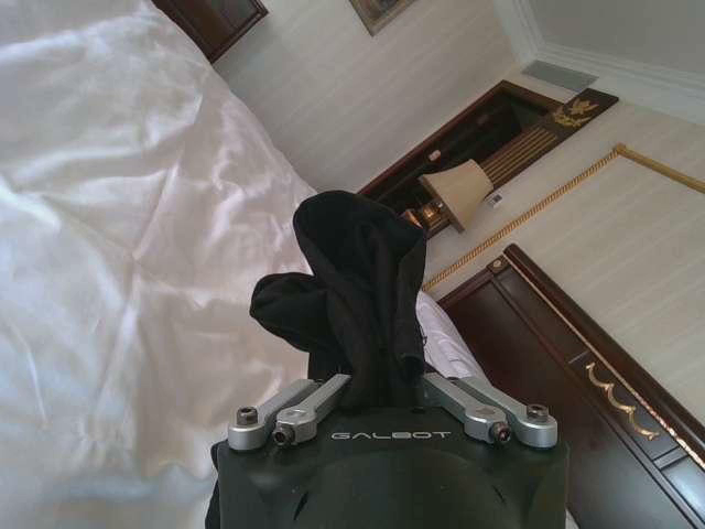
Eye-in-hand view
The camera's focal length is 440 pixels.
What depth does the camera see the surface at (x=488, y=238) at? Answer: 2.56 metres.
What depth does the camera see the surface at (x=662, y=403) at? Answer: 1.51 metres.
What depth does the camera see the surface at (x=556, y=362) at? Answer: 1.84 metres.
What depth does the camera see the surface at (x=576, y=425) at? Answer: 1.66 metres.
What depth does the camera see the surface at (x=606, y=77) at? Answer: 2.82 metres.
What depth does the camera see the surface at (x=278, y=147) at? Answer: 3.46 metres.
